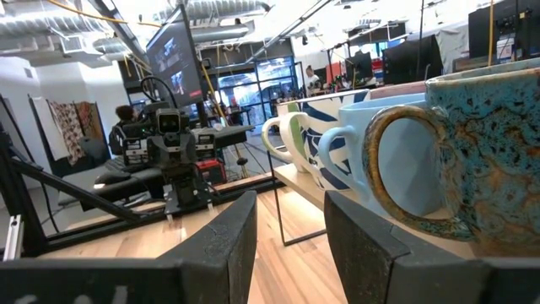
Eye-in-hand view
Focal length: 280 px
* **the dark mug at x=481, y=152 from gripper fingertips:** 94 millimeters
